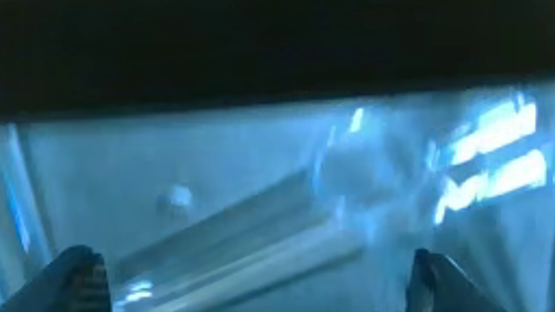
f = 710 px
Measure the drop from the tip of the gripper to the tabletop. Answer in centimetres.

The tips are 4.5 cm up.

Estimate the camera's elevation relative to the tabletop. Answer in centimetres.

It's 10.1 cm up.

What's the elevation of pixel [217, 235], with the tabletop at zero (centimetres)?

Its height is 0.0 cm.

